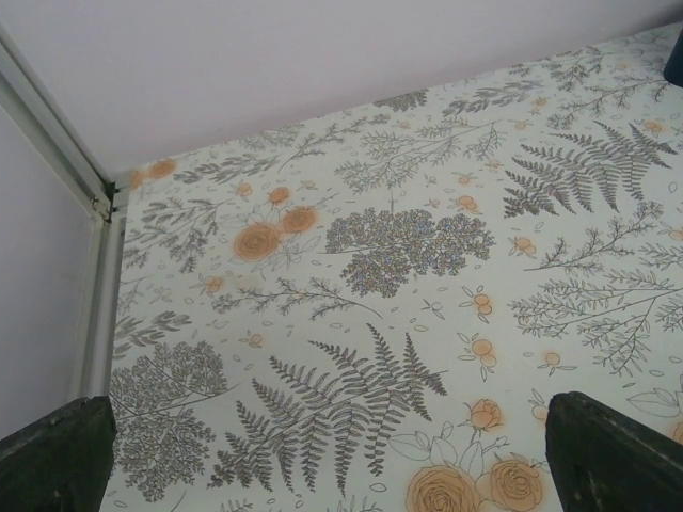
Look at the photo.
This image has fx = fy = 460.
lens-to-point [61, 56] distance ... 39.8 centimeters
closest to lens, point [216, 332] or point [379, 177] ... Point [216, 332]
camera depth of point [392, 267] ... 35.5 centimeters
depth reading for point [356, 271] ... 35.6 centimeters
